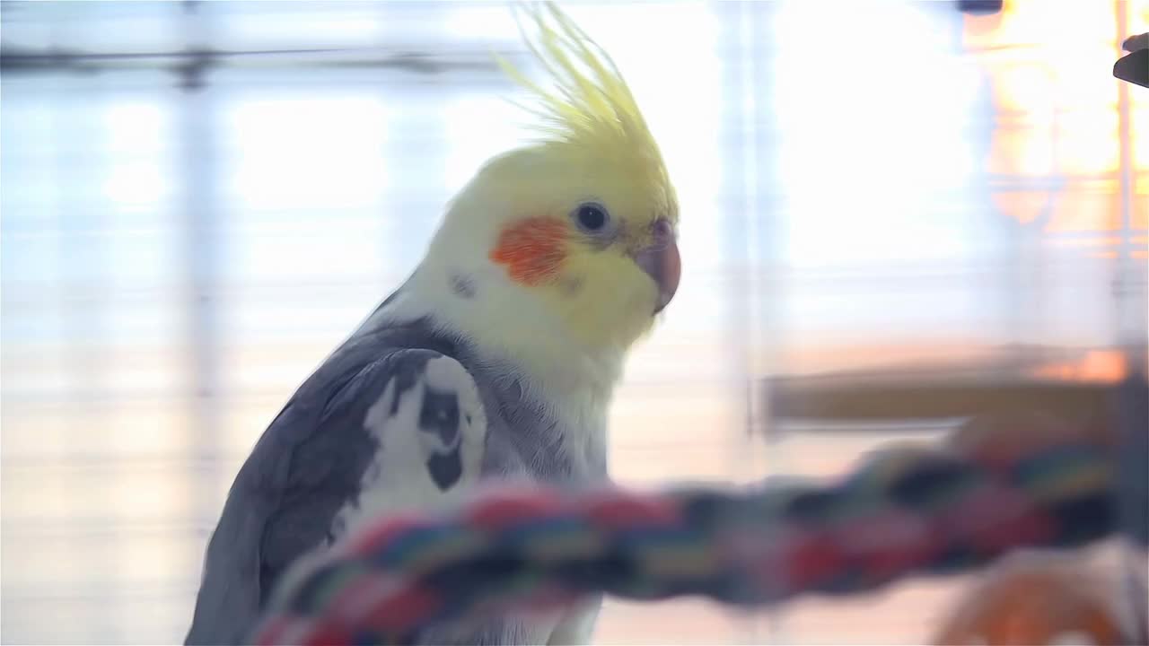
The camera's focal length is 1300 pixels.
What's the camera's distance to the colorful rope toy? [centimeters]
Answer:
Its depth is about 23.5 centimetres.
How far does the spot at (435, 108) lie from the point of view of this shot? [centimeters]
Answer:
Its depth is about 32.8 centimetres.
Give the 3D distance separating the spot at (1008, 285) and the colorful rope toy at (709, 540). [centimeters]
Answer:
I'd say 8.9 centimetres.
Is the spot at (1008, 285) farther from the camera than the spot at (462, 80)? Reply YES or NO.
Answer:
NO
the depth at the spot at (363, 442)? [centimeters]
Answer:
32.8 centimetres or so.
